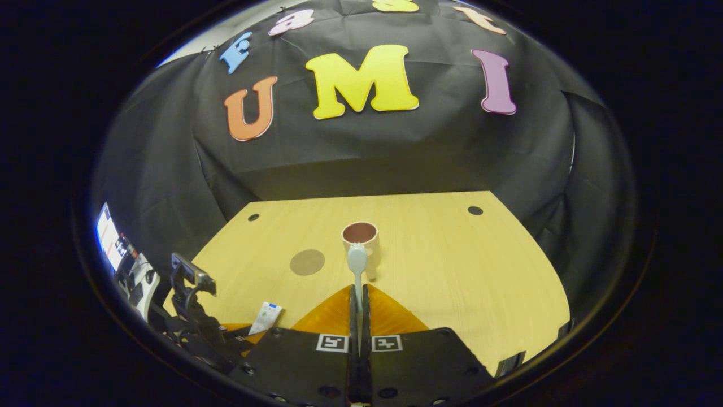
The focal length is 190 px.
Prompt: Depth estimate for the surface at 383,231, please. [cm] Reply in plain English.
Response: Somewhere near 50.3 cm.

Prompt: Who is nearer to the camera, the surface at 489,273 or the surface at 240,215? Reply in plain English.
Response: The surface at 489,273 is closer.

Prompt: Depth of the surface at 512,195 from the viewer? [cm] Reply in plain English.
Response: 54.8 cm or so.

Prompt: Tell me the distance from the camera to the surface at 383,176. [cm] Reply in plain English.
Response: The camera is 62.8 cm from the surface at 383,176.

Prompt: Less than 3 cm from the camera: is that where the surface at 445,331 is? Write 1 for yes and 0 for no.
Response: 0

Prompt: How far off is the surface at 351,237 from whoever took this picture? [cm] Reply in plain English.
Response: That's 39.9 cm.

